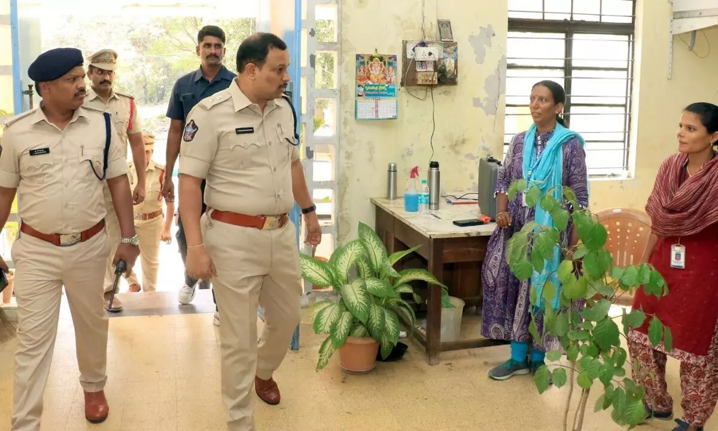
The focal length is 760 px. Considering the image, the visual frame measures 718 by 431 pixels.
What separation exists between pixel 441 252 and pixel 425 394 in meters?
0.75

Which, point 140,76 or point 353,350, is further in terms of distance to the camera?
point 140,76

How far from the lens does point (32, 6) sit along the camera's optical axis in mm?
4535

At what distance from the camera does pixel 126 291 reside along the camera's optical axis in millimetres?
5699

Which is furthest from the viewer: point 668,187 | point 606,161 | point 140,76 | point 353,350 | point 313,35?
point 140,76

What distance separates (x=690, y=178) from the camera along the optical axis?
9.89 feet

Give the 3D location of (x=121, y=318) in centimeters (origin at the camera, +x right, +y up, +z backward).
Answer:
(-149, -64, -473)

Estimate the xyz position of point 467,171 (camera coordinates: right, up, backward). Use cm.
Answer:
(74, 30, -518)

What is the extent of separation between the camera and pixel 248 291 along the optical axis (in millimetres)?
2965

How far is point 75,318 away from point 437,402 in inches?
66.0

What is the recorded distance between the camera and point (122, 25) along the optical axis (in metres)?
8.14

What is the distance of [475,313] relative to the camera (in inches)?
201

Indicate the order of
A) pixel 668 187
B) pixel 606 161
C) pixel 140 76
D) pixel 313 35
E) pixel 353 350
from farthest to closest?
pixel 140 76 → pixel 606 161 → pixel 313 35 → pixel 353 350 → pixel 668 187

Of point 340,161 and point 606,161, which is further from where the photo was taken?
point 606,161

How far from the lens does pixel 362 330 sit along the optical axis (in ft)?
12.7

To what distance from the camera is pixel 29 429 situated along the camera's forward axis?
2.88 meters

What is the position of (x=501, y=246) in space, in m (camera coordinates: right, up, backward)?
(0.73, -0.16, -3.86)

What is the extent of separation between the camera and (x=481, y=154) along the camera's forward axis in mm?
5176

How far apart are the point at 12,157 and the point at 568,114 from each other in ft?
14.3

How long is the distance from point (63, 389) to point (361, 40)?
273 centimetres

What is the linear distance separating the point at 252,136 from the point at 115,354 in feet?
6.10

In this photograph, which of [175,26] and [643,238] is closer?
[643,238]

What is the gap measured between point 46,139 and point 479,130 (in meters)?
3.01
